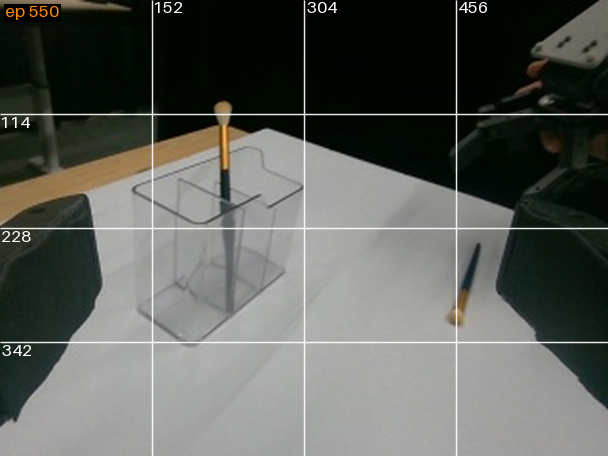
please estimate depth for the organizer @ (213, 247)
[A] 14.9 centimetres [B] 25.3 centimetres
B
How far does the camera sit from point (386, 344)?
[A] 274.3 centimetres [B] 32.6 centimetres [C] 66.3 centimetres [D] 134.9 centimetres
B
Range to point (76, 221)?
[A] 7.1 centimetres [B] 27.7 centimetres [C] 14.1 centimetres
A
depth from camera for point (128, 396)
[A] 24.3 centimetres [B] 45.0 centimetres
A
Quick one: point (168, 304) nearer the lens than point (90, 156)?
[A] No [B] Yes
B
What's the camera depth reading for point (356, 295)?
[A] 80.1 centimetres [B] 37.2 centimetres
B
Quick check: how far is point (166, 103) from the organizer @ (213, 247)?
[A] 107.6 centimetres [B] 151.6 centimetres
B
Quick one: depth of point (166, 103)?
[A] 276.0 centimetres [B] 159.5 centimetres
B
